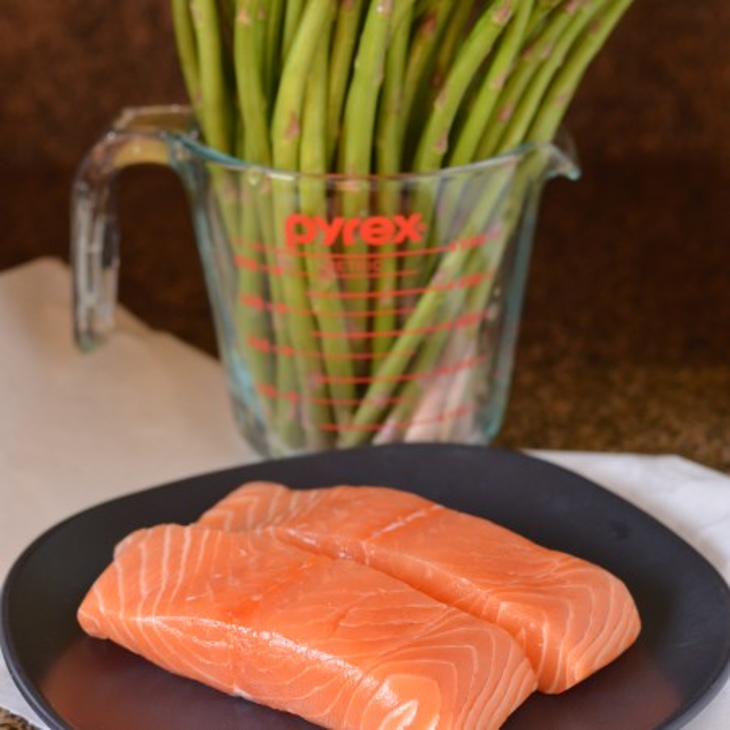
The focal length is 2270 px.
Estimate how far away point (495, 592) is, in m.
0.791
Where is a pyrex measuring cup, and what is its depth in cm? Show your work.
Location: (336, 283)
Endpoints: (73, 219), (516, 331)
Size in the image = √((516 − 73)² + (331 − 219)²) = 457 px
Actual size ≈ 18.4 cm
Distance = focal length × actual size ÷ size in the image = 2270 × 18.4 ÷ 457 = 91.4 cm
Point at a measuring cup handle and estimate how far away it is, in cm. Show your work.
Location: (101, 210)
Endpoints: (78, 343), (143, 109)
Size in the image = √((143 − 78)² + (343 − 109)²) = 243 px
Actual size ≈ 10.1 cm
Distance = focal length × actual size ÷ size in the image = 2270 × 10.1 ÷ 243 = 94.3 cm
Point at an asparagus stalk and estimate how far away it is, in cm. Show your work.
Location: (323, 261)
Endpoints: (323, 34), (336, 427)
Size in the image = √((336 − 323)² + (427 − 34)²) = 393 px
Actual size ≈ 15.5 cm
Distance = focal length × actual size ÷ size in the image = 2270 × 15.5 ÷ 393 = 89.5 cm
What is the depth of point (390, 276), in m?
0.899
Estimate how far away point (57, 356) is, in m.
1.046
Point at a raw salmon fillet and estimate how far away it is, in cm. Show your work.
Location: (458, 566)
Endpoints: (244, 485), (636, 635)
Size in the image = √((636 − 244)² + (635 − 485)²) = 420 px
Actual size ≈ 14.9 cm
Distance = focal length × actual size ÷ size in the image = 2270 × 14.9 ÷ 420 = 80.5 cm
